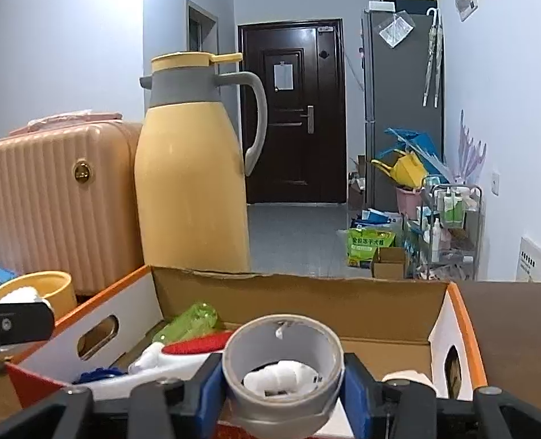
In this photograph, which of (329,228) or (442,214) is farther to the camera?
(329,228)

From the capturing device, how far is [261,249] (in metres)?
3.42

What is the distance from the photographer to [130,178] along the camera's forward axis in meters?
0.51

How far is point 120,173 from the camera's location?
0.50m

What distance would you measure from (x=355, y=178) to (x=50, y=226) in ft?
11.40

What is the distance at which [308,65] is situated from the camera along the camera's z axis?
4.41m

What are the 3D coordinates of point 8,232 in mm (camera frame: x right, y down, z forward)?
(-378, 9, 527)

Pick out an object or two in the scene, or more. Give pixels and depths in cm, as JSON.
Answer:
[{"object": "red-and-white brush", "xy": [197, 346], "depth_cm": 30.6}, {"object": "grey tape roll", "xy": [282, 379], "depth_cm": 13.4}]

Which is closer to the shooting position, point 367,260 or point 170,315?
point 170,315

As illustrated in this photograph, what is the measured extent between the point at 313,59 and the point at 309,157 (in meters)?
1.10

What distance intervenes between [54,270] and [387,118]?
2683 millimetres

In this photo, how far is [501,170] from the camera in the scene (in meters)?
1.59

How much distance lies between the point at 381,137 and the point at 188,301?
2.65 m

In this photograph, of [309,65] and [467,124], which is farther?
[309,65]

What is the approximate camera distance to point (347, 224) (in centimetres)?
389.1

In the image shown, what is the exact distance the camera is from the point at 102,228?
0.50 meters

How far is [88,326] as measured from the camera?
352 millimetres

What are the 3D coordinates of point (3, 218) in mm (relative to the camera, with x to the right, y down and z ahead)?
(-384, -12, 523)
